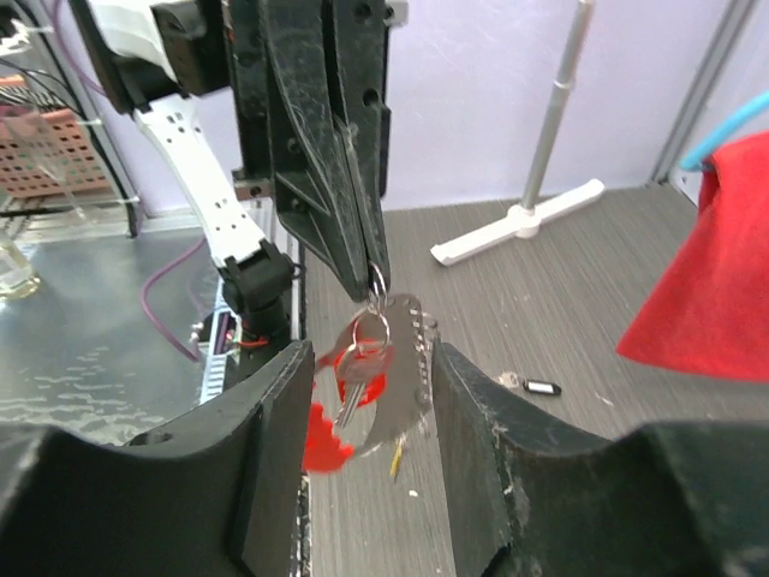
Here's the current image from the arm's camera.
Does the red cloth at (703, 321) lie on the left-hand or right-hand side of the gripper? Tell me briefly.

Right, judging by the image.

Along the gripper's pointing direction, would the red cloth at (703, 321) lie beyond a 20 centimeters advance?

No

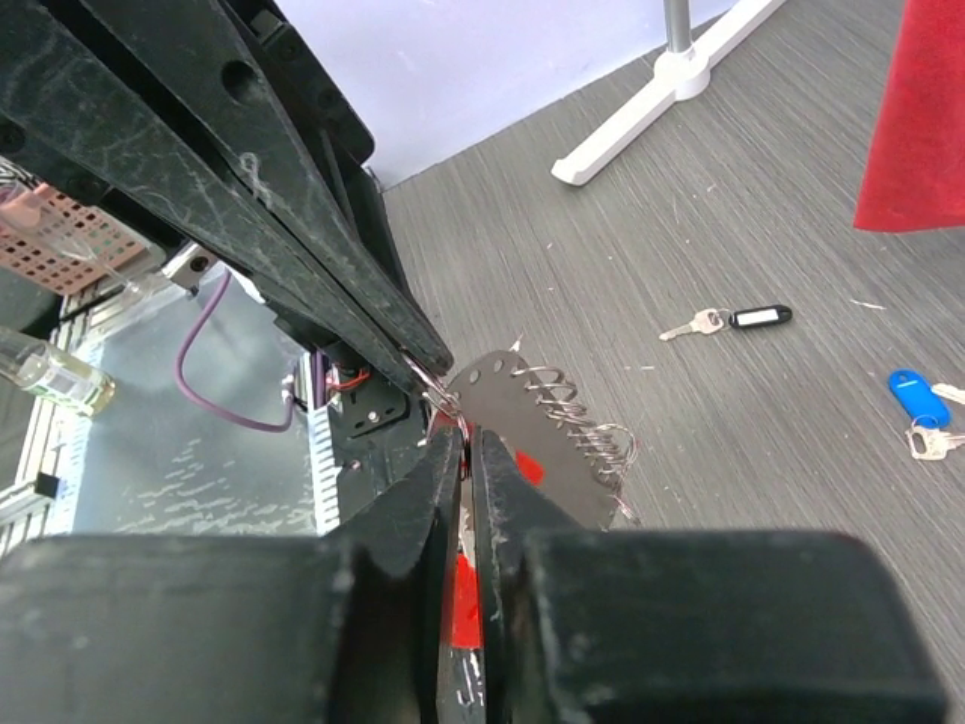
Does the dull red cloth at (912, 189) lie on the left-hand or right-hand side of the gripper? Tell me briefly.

Right, judging by the image.

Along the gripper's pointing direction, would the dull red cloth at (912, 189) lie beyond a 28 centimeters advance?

No

